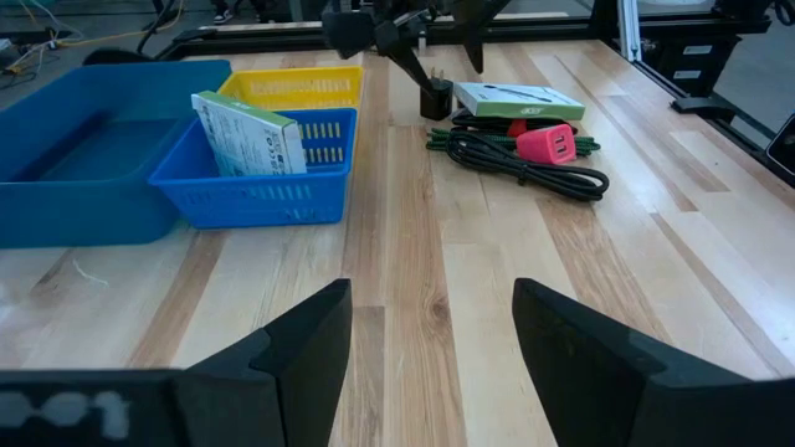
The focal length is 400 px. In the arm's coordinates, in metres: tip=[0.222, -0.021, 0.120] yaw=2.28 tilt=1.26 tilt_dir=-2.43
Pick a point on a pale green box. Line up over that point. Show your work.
Pale green box: at (249, 134)
Spot straight below the gripper: below the picture
Gap right in the picture ≈ -0.130 m
Gap up in the picture ≈ 0.221 m
Picture right, in the arm's axes = (cos(yaw), sin(yaw)) = (cos(2.28), sin(2.28)) = (-0.651, 0.759)
Picture up, in the arm's axes = (-sin(yaw), cos(yaw)) = (-0.759, -0.651)
Move = gap right * picture right + gap up * picture up = -0.130 * (-0.651, 0.759) + 0.221 * (-0.759, -0.651) = (-0.083, -0.243) m
Target = tip + move = (0.222, -0.021) + (-0.083, -0.243) = (0.139, -0.264) m
Distance to move = sqrt((-0.083)^2 + (-0.243)^2) = 0.257 m
Lined up before the move (within 0.02 m)? 0.257 >= 0.02, so no
